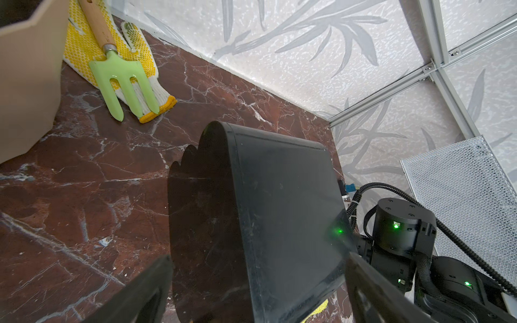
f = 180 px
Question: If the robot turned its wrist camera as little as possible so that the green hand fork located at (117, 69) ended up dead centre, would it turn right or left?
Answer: left

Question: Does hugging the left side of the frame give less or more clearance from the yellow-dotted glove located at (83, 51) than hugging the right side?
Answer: less

